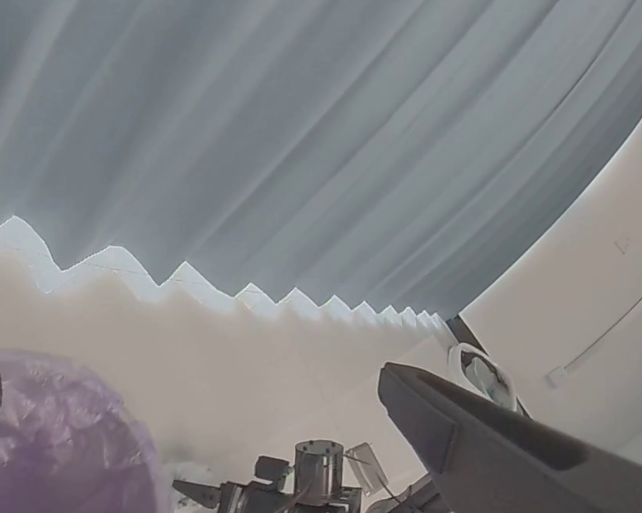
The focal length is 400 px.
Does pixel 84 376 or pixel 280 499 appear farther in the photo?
pixel 280 499

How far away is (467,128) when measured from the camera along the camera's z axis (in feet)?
3.121

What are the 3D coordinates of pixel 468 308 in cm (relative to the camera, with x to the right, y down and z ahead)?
(81.0, 29.3, 227.9)

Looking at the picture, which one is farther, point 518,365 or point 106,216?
point 518,365

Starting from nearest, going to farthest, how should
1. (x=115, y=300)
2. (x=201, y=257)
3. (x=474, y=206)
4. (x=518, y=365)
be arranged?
1. (x=115, y=300)
2. (x=201, y=257)
3. (x=474, y=206)
4. (x=518, y=365)

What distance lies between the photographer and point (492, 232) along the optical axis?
1.574 metres

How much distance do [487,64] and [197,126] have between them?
0.632 m

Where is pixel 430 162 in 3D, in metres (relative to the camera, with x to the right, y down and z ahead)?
(0.269, -0.215, 0.974)

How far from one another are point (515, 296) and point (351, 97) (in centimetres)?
181.4

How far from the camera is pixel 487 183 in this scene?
121.8 cm

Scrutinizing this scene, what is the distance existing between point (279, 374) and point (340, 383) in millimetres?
248

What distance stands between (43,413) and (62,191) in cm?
42.1

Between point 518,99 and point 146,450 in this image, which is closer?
point 146,450

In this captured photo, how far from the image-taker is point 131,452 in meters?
0.307

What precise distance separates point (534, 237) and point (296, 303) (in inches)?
54.08

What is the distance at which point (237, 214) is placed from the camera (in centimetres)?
82.9

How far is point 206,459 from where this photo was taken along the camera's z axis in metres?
0.641

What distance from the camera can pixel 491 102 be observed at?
0.921m

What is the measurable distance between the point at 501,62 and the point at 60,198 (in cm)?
93.6

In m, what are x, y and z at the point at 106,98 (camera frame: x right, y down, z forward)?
(-0.297, -0.222, 0.481)

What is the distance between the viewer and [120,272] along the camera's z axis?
0.756 metres

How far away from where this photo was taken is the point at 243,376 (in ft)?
2.795

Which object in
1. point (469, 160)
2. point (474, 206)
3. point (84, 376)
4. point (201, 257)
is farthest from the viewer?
point (474, 206)
